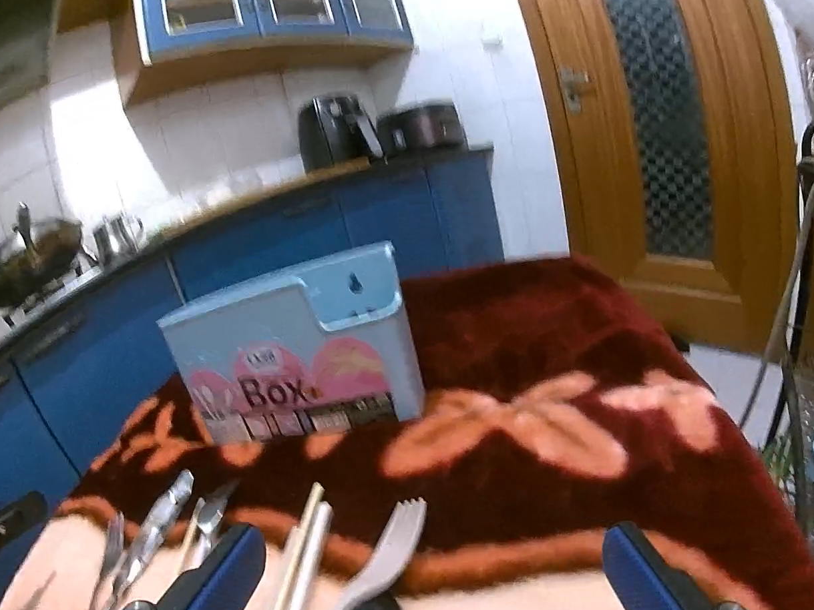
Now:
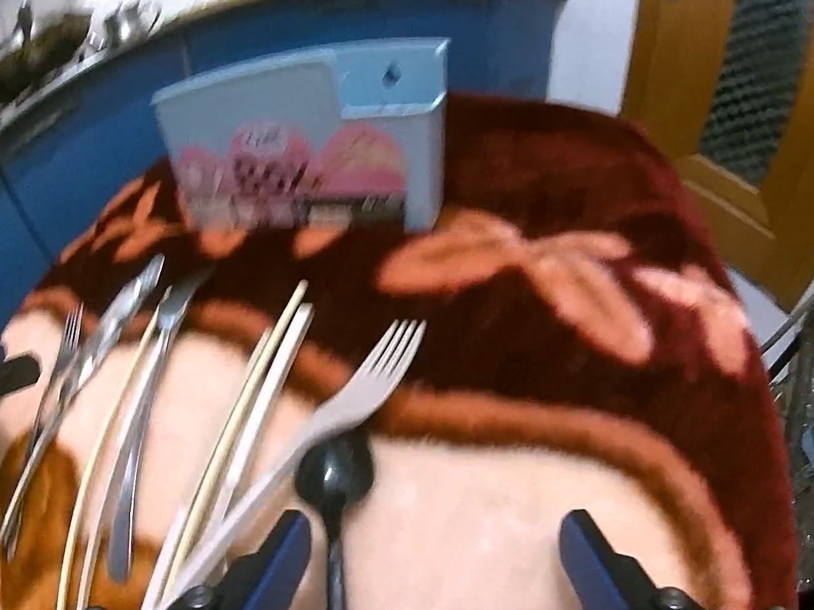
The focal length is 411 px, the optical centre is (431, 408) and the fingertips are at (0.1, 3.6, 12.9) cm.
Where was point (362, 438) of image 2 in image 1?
[391, 601]
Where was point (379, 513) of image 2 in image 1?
out of view
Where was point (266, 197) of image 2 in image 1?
[273, 410]
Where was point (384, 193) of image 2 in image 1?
[371, 393]
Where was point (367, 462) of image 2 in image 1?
out of view
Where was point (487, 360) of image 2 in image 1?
[484, 516]
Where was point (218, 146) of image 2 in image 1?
[223, 368]
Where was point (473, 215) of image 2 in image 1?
[452, 394]
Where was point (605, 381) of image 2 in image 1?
[591, 502]
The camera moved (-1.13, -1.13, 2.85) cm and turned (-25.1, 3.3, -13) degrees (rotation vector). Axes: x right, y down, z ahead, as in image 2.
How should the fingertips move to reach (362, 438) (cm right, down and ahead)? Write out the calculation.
Match in image 1: (391, 601)
Lens distortion: too large to triangulate
Depth by eye ≈ 15.0 cm
Right of the camera = (x - centre x) * depth / focal length = (362 - 431) * 15.0 / 411 = -2.5 cm
Down from the camera = (y - centre y) * depth / focal length = (438 - 408) * 15.0 / 411 = 1.1 cm
Offset = (right, down, depth) - fingertips = (-2.5, 1.1, 15.0) - (0.1, 3.6, 12.9) = (-2.6, -2.5, 2.1) cm
Between the fingers? no
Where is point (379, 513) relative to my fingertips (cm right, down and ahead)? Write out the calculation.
Match in image 1: out of view, so can't triangulate
Depth by eye ≈ 14.1 cm
Right of the camera ≈ -1.9 cm
Down from the camera ≈ 3.7 cm
Offset = (right, down, depth) - fingertips = (-1.9, 3.7, 14.1) - (0.1, 3.6, 12.9) = (-2.0, 0.1, 1.2) cm
Between the fingers? maybe
